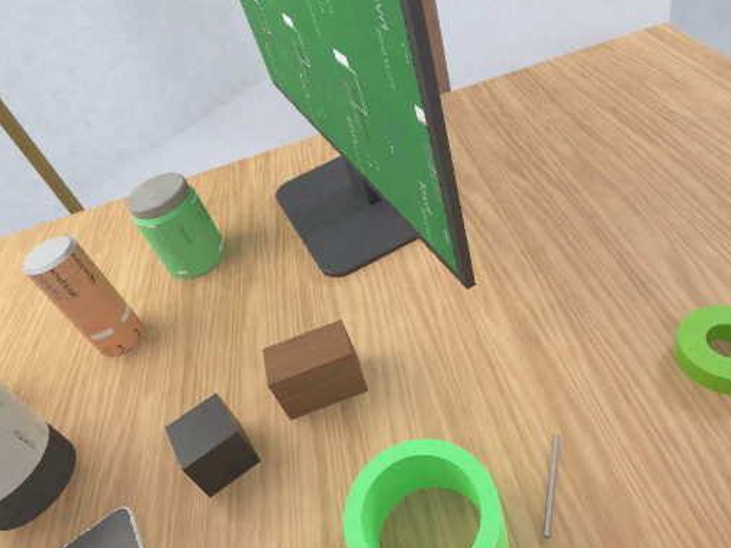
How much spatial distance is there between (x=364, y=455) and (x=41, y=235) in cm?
66.6

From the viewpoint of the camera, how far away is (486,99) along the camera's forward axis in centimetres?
78.6

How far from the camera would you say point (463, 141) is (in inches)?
28.54

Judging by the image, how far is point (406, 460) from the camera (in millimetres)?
381

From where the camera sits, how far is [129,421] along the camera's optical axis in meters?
0.532

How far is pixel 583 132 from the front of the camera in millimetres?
669

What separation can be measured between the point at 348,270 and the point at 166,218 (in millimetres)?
207

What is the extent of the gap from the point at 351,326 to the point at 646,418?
0.864 ft

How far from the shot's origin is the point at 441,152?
35.1cm

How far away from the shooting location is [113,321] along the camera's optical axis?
57.5 cm

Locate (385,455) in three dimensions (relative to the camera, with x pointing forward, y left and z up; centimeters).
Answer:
(38.3, -1.3, -12.5)

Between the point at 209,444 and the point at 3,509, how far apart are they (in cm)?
19.0

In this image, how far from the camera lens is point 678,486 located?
1.200 feet

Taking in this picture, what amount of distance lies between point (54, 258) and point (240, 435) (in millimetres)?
251

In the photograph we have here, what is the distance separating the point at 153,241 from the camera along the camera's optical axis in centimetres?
62.5

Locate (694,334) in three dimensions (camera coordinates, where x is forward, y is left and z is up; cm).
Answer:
(41.9, -24.8, -4.5)

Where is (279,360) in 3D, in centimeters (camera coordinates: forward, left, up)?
(46.5, 7.2, -7.2)
